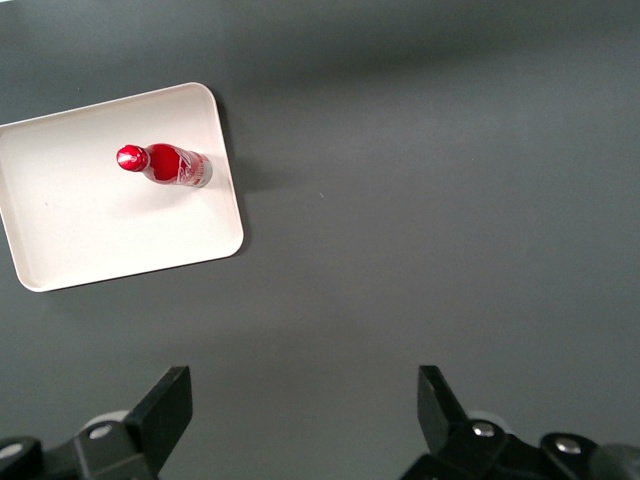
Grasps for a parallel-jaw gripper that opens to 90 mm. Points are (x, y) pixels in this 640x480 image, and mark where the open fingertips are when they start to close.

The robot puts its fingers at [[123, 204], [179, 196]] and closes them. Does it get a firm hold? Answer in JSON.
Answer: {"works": false, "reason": "misses"}

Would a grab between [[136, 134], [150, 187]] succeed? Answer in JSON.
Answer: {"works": true}

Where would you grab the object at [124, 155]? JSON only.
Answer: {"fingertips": [[149, 190], [154, 132]]}

